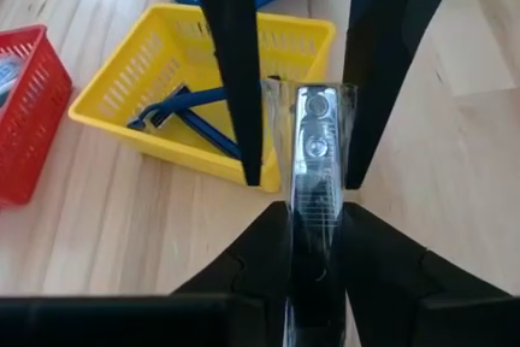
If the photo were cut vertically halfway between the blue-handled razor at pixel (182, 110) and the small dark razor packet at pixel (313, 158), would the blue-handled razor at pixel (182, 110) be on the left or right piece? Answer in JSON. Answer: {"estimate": "left"}
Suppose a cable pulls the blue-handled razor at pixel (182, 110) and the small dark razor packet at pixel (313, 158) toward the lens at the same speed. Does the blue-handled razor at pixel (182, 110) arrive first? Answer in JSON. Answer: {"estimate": "no"}
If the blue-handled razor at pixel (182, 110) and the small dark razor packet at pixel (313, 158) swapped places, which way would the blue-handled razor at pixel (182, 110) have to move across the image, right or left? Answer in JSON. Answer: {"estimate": "right"}
